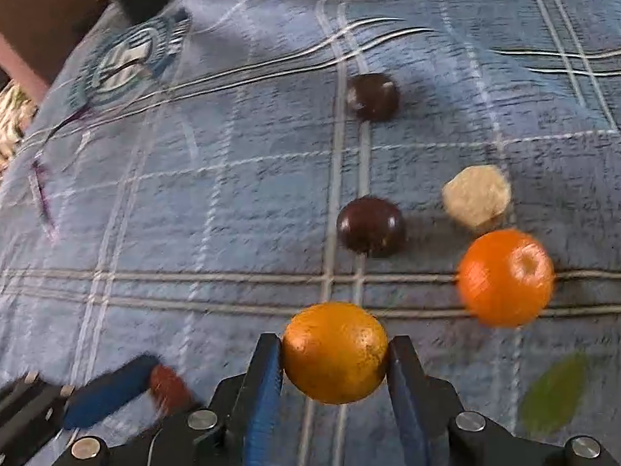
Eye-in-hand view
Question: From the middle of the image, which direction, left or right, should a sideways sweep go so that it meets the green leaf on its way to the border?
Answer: Right

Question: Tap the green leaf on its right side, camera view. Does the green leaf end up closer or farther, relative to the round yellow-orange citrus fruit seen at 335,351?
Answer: Closer

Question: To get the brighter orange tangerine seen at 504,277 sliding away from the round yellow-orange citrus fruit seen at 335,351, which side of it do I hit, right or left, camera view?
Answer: Left

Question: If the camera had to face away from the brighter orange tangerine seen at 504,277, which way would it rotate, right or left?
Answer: Left

